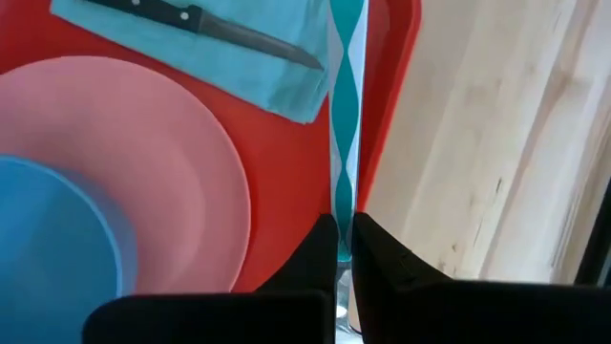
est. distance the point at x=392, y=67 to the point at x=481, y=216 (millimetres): 165
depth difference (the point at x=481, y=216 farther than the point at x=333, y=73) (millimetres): 194
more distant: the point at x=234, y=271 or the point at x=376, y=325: point at x=234, y=271
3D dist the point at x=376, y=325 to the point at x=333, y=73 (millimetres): 74
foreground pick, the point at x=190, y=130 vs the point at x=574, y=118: point at x=190, y=130
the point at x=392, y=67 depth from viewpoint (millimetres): 270
